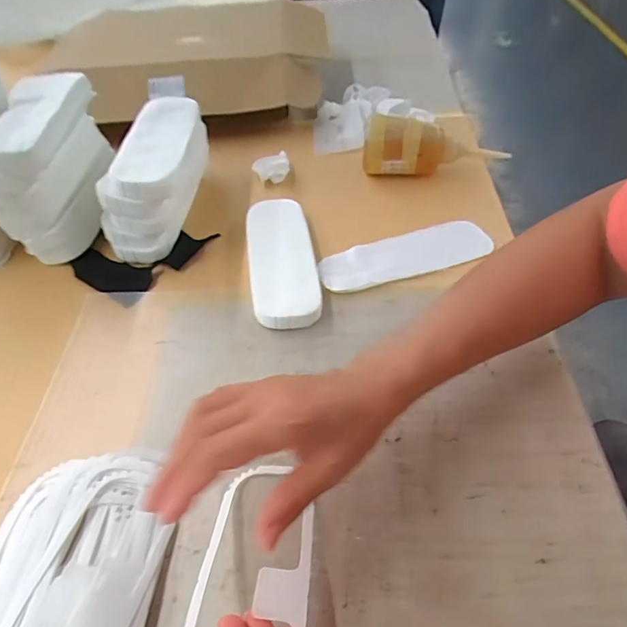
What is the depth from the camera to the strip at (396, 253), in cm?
49.9
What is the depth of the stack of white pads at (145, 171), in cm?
53.1
